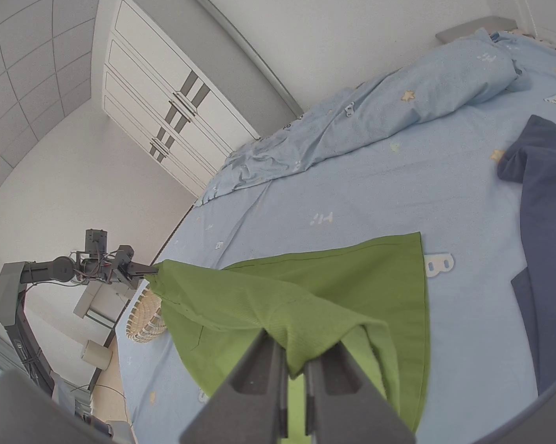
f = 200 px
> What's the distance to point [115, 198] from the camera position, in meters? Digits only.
2.772
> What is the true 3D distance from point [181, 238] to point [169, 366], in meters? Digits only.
0.798
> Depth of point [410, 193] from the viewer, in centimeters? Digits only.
29.3
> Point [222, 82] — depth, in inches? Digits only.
45.4
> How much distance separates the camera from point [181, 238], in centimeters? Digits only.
110.8
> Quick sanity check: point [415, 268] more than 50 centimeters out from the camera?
no
